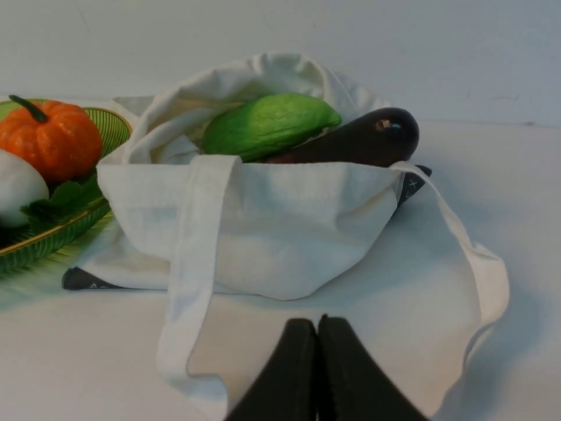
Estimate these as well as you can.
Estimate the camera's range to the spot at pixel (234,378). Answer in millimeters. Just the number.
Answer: 297
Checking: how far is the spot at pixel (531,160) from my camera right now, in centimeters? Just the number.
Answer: 49.8
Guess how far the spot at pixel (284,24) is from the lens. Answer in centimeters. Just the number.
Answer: 53.7
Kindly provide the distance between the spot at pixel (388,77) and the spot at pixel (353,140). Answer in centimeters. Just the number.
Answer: 21.9
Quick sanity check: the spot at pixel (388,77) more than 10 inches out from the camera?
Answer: yep
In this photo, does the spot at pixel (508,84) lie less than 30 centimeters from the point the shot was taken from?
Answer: nope
